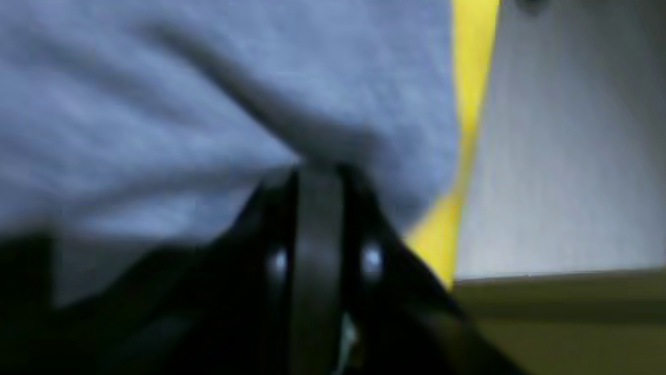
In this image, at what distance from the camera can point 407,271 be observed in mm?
92

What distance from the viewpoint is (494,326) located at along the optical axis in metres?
0.262

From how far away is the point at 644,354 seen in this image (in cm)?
19.3

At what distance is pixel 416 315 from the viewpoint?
8.1cm
